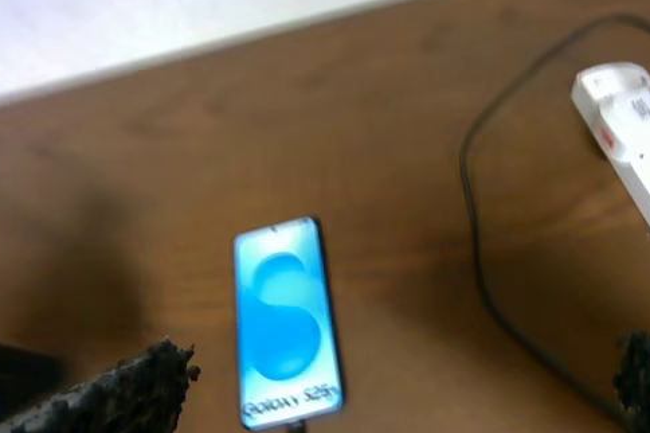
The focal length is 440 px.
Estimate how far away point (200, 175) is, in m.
0.426
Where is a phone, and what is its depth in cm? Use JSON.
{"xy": [290, 379], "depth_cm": 30.9}
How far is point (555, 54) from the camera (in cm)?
43.6
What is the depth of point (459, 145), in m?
0.399
